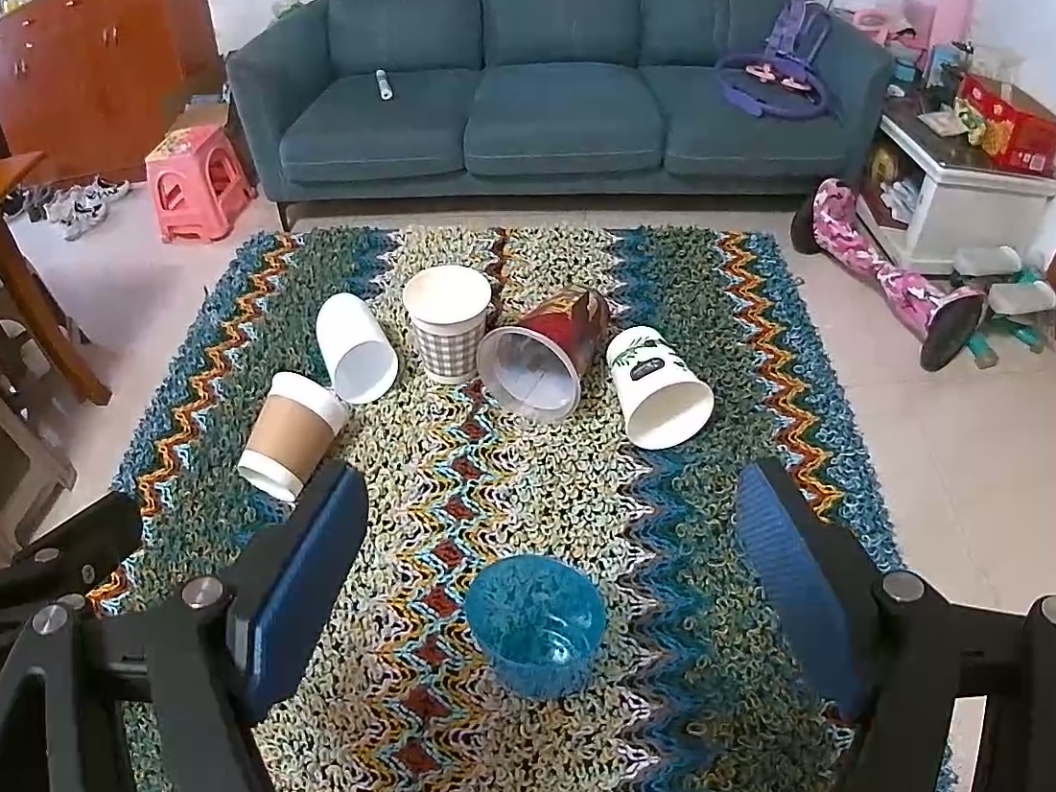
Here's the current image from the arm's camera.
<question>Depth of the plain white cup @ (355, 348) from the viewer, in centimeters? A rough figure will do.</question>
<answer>~46 centimeters</answer>
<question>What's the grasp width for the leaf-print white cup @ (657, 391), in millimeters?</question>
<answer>~62 millimeters</answer>
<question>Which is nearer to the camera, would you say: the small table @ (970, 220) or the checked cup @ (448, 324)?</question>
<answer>the checked cup</answer>
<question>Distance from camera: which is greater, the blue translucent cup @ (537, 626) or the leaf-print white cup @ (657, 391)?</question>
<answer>the leaf-print white cup</answer>
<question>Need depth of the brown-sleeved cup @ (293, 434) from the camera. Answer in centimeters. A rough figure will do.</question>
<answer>~40 centimeters</answer>
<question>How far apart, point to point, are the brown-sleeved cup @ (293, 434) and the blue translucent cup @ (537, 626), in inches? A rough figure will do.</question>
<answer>~9 inches</answer>
